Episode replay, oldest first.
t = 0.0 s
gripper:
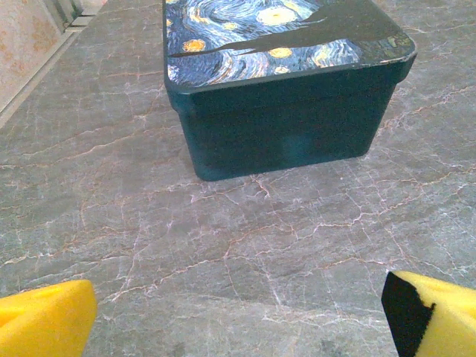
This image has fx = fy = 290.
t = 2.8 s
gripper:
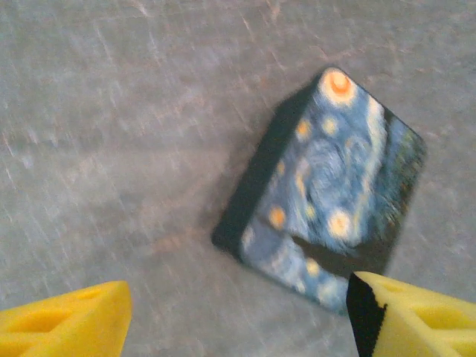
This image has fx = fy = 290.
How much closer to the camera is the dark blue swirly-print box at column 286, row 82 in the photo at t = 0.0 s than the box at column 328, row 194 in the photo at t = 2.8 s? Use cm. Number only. 8.2
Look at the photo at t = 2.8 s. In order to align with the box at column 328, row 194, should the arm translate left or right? right
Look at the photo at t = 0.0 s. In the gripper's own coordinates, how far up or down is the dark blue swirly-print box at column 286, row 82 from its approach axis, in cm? up: 5.3
